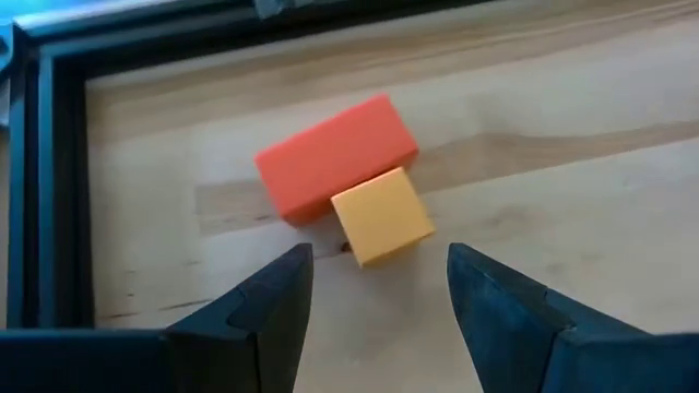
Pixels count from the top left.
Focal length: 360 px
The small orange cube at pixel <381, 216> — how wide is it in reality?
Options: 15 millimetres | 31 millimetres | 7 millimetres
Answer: 31 millimetres
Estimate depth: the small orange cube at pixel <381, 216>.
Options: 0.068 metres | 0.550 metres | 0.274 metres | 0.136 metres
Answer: 0.136 metres
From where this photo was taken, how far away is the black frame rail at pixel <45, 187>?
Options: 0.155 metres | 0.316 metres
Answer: 0.155 metres
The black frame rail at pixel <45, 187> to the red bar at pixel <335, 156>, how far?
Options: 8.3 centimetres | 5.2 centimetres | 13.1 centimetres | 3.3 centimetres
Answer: 13.1 centimetres
